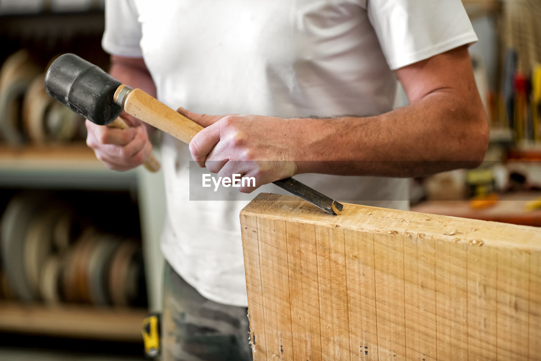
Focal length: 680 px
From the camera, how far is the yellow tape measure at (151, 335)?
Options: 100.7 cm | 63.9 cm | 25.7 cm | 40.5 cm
100.7 cm
